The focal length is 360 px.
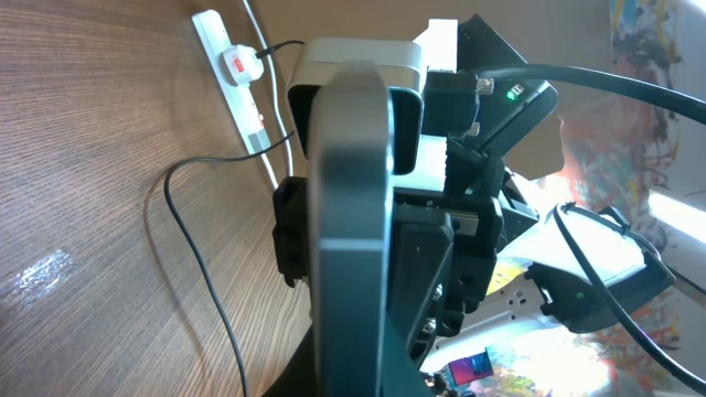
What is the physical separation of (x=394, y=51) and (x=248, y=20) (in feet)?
2.422

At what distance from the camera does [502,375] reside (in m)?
3.340

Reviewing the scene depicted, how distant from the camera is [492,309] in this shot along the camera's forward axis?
43.7 centimetres

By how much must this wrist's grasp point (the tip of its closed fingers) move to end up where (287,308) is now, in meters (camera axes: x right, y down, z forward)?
(-0.094, 0.122, 0.418)

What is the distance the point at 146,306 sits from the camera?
0.261 meters

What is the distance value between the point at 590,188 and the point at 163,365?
3167 mm

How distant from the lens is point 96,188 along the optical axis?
0.247 meters

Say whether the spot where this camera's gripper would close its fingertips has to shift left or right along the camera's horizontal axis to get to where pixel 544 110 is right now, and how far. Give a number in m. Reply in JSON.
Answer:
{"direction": "right", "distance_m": 0.109}

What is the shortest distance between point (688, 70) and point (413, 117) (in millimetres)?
3475

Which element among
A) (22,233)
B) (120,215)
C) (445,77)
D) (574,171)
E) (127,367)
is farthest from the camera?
(574,171)

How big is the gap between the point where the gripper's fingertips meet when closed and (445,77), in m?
0.076

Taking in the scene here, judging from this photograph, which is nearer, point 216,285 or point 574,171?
point 216,285

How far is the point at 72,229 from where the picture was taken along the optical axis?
0.723 feet

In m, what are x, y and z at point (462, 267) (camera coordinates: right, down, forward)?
(0.049, 0.031, 0.161)

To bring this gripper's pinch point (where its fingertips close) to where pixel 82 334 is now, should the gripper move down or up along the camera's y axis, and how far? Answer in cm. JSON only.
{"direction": "down", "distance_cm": 4.5}

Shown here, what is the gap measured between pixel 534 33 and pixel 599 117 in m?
2.203

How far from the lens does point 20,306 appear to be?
18.1 centimetres

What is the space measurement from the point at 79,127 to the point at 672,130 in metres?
3.462

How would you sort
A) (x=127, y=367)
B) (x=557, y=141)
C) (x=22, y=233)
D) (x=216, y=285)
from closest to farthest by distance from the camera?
(x=22, y=233) → (x=127, y=367) → (x=216, y=285) → (x=557, y=141)

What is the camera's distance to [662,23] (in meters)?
2.396

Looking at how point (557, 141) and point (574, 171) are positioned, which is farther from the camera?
point (574, 171)

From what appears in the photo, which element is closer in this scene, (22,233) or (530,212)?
(22,233)

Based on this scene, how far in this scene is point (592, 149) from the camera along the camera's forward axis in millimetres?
2631

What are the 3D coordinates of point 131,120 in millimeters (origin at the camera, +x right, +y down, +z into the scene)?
(-188, -67, 301)

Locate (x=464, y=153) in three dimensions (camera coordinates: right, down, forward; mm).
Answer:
(65, -27, 210)

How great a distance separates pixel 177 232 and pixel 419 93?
28.8 cm

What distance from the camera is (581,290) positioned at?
387 millimetres
